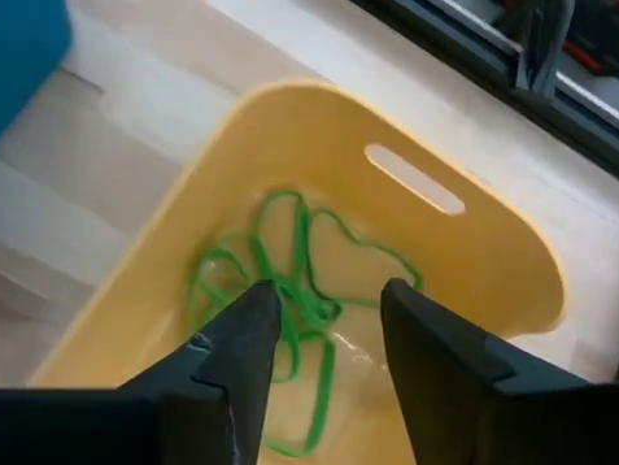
Q1. At what distance from the camera does the surface at [467, 57] appear? A rough figure will do.
A1. 25 cm

Q2. What's the range from the camera to the surface at [232, 239]? A rough figure will do.
A2. 21 cm

Q3. What's the additional depth of the surface at [604, 263] compared with the surface at [169, 117]? A rough figure will do.
A3. 4 cm

Q4. So how far is the surface at [184, 331] from the surface at [467, 29]? A rough figure will do.
A4. 23 cm

Q5. Checking: how far is the surface at [155, 253] from the surface at [467, 57]? A rough figure will do.
A5. 21 cm

